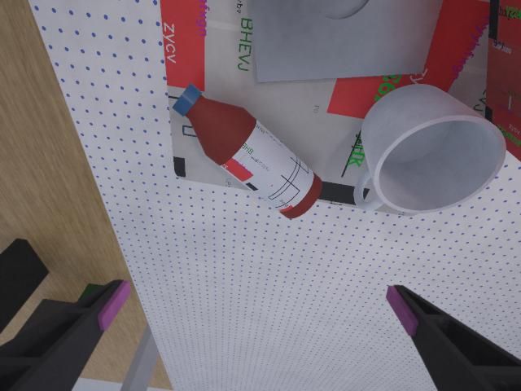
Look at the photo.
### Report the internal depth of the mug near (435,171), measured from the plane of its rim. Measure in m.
0.076

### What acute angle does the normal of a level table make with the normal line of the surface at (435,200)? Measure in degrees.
88

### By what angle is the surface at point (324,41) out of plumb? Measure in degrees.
90

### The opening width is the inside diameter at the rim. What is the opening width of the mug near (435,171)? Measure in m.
0.091

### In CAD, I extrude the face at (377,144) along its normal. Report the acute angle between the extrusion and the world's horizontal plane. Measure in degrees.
2

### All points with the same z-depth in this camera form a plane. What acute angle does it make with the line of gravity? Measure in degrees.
50

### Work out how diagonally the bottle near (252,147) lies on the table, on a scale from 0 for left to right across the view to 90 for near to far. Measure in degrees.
43

